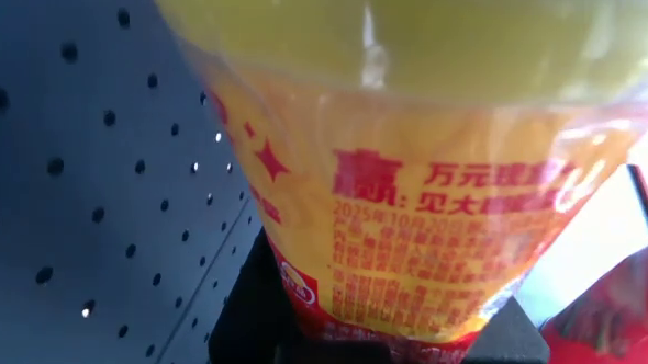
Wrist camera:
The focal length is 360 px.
Question: Is the spot at pixel [64, 287] at a shallower depth than the spot at pixel [629, 219]? Reply YES or NO.
Answer: YES

Question: Could you estimate how far the spot at pixel [574, 287] is from the camera? (in m)
Answer: 0.228

Question: What depth would a depth sensor at the camera report for the spot at pixel [35, 299]? (in m)
Answer: 0.117

Question: In this image, is the spot at pixel [24, 254] over 0.051 meters away from the camera? Reply YES or NO.
Answer: YES

Question: If I'm looking through this camera, how far away is the spot at pixel [63, 336]? (in m)
Answer: 0.130

Question: How far from the camera would you say the spot at pixel [13, 315] is? (in m)
Answer: 0.111

Question: What's the length of the vector from the spot at pixel [24, 254] to the spot at pixel [629, 219]? (in m)
Answer: 0.360

